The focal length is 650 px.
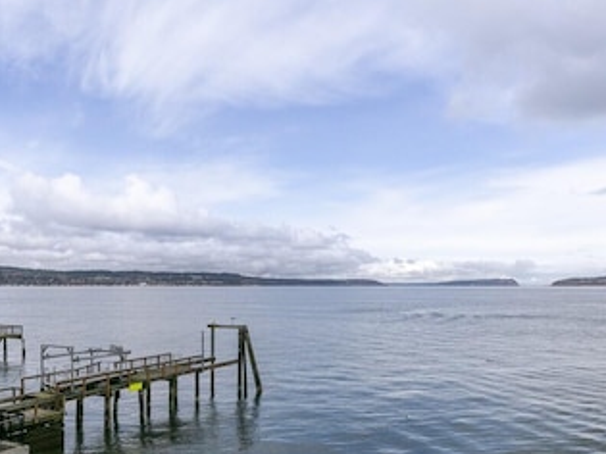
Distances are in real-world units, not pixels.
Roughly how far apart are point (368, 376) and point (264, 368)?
1023 cm

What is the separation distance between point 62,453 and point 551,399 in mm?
27712

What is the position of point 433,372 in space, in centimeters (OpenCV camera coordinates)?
(998, 1128, 4987)

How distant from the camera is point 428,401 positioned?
3819cm

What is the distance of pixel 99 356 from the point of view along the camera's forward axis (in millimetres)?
59719

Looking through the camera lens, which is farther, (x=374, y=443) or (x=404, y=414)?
(x=404, y=414)

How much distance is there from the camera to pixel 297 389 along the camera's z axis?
43.3 meters

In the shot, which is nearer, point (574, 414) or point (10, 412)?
point (10, 412)

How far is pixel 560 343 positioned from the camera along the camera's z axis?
74.3 m

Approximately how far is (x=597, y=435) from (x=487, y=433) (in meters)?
4.87

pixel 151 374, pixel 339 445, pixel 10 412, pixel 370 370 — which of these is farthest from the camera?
pixel 370 370

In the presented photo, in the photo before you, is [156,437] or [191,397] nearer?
[156,437]

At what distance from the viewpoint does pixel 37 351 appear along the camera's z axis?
7021 cm

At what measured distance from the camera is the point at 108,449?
90.2 feet

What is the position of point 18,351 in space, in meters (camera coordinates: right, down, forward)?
(-32.63, 14.30, 72.03)

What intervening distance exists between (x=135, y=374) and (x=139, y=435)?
3652 millimetres

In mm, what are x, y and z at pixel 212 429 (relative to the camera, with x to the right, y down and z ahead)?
(-4564, 10243, 31785)

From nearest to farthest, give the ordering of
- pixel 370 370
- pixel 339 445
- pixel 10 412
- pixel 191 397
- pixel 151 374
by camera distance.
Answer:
pixel 10 412, pixel 339 445, pixel 151 374, pixel 191 397, pixel 370 370

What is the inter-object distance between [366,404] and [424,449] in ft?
32.5

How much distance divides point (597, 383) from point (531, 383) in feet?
14.9

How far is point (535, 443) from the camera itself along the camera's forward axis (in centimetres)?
2806

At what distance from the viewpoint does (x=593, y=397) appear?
39.6m

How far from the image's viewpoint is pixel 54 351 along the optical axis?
69287 mm
